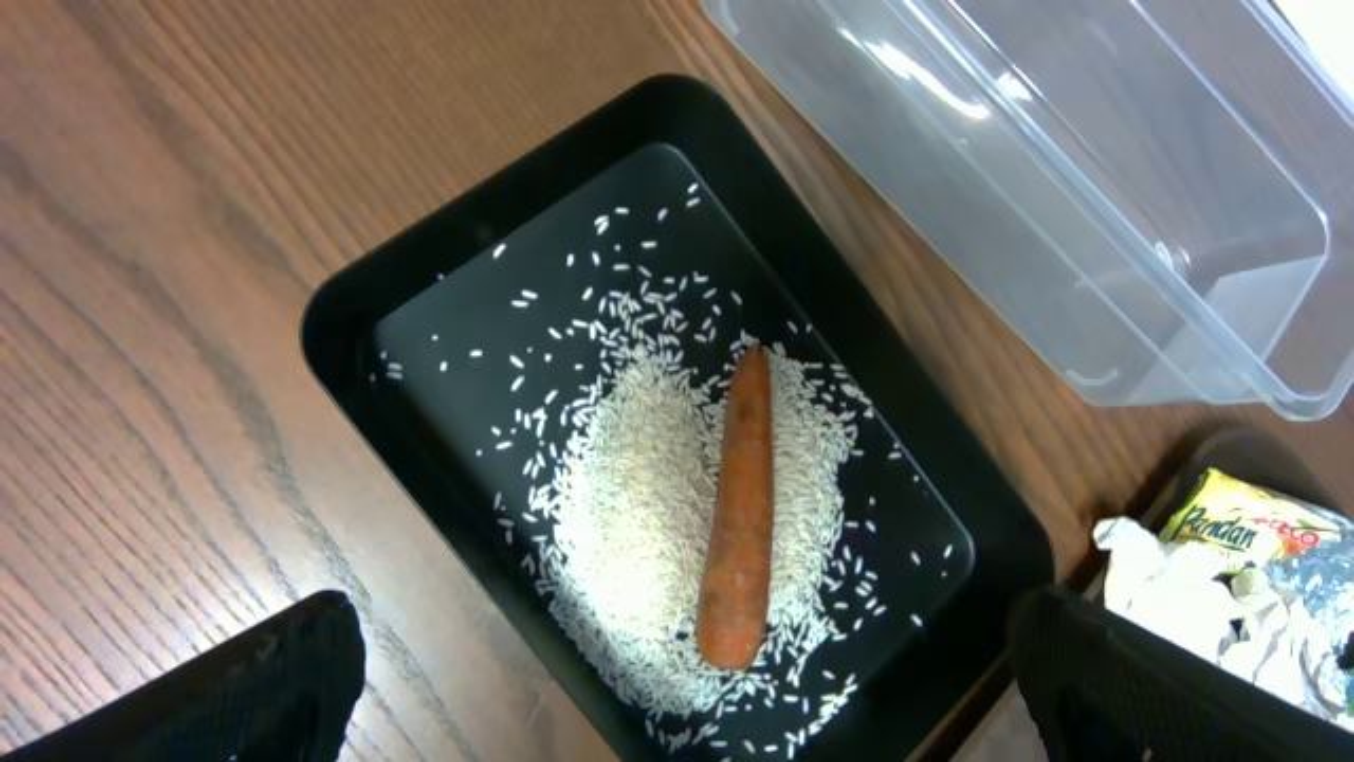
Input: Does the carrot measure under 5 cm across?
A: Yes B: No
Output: A
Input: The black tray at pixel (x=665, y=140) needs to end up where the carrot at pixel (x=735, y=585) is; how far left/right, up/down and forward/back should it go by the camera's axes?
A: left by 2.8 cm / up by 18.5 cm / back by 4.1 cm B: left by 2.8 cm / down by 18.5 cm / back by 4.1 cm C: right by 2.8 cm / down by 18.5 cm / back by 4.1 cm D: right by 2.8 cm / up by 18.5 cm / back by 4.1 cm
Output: C
